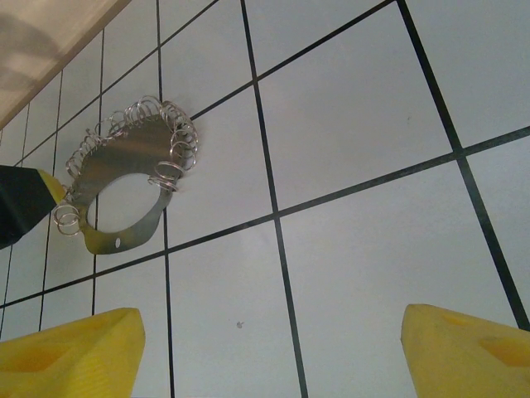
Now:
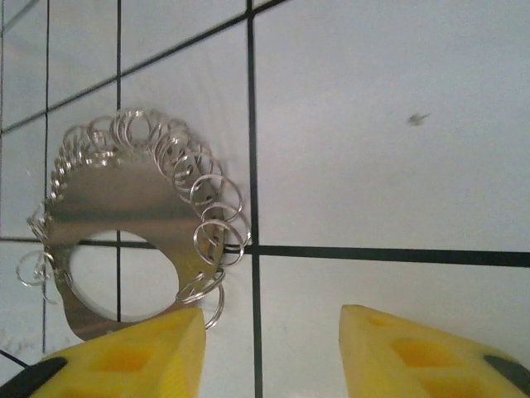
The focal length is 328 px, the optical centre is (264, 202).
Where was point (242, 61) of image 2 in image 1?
[163, 279]
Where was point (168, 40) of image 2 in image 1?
[124, 258]
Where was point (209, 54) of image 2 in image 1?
[146, 271]
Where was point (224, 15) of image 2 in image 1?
[154, 249]
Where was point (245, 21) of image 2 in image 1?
[164, 255]
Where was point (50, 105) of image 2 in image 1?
[46, 288]
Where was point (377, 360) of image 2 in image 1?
on the gripper
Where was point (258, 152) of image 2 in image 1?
[172, 336]
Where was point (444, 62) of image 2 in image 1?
[247, 296]
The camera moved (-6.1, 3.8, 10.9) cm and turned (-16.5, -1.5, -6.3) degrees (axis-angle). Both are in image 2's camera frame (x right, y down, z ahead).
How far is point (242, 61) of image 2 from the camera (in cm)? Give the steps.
Match in image 1: (163, 279)
Lens distortion: small
Without the rotation = (163, 279) rotated by (16.5, 1.5, 6.3) degrees = (172, 172)
Shift in y = 172 - 61 = 111 px
Pixels from centre = 172 - 202 = -30 px
Depth = (focal length * move down - pixels from centre * move ahead) / shift = (328 * 3.8 - (-30) * 10.9) / 111 = (1246.4 - (-327)) / 111 = 1573.4 / 111 = 14.2 cm
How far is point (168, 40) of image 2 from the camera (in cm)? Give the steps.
Match in image 1: (124, 258)
Lens distortion: small
Without the rotation = (124, 258) rotated by (16.5, 1.5, 6.3) degrees = (134, 148)
Shift in y = 148 - 40 = 108 px
Pixels from centre = 148 - 202 = -54 px
Depth = (focal length * move down - pixels from centre * move ahead) / shift = (328 * 3.8 - (-54) * 10.9) / 108 = (1246.4 - (-588.6)) / 108 = 1835 / 108 = 17.0 cm
